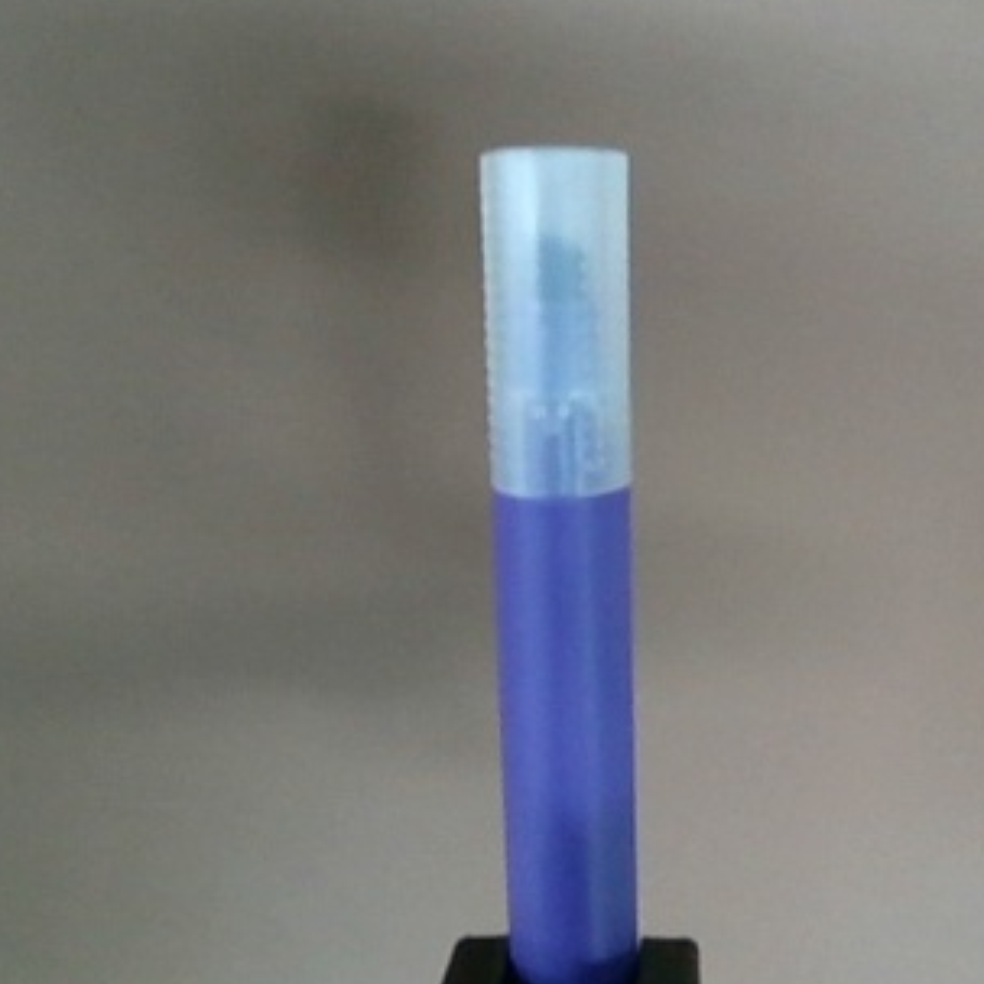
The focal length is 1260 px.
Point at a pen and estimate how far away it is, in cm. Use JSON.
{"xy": [566, 686], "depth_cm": 13.5}
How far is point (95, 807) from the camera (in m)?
0.269
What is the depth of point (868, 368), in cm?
24.9
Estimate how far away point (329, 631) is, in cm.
25.8
